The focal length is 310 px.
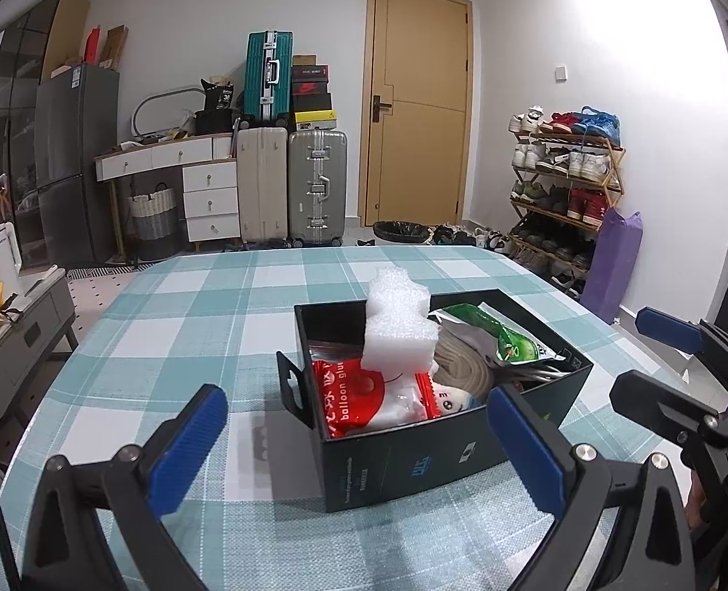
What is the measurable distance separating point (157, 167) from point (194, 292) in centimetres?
164.0

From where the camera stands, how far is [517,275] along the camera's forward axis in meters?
0.50

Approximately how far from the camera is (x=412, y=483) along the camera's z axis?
0.15 meters

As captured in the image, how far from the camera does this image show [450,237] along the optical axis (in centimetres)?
200.3

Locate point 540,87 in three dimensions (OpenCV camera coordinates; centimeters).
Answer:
(116.8, -136.6, 144.8)

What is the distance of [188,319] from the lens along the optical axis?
12.52 inches

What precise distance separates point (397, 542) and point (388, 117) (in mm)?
2457

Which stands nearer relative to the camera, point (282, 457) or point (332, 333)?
point (282, 457)

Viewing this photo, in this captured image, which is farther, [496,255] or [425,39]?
[425,39]

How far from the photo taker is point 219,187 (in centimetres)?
161.7

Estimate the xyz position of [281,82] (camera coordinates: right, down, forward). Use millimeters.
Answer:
(-476, -1257, 1465)

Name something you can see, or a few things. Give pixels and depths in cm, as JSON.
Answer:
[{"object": "red balloon-glue packet", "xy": [355, 394], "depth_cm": 15.7}, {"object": "black box", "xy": [411, 457], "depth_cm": 13.5}, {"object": "checked tablecloth", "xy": [198, 313], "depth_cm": 33.1}]

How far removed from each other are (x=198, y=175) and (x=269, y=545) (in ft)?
6.24

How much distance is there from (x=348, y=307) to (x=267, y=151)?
1687mm

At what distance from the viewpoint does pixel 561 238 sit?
55.64 inches

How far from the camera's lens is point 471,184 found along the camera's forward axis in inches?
97.08

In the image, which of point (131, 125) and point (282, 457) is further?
point (131, 125)

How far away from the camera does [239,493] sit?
148 mm
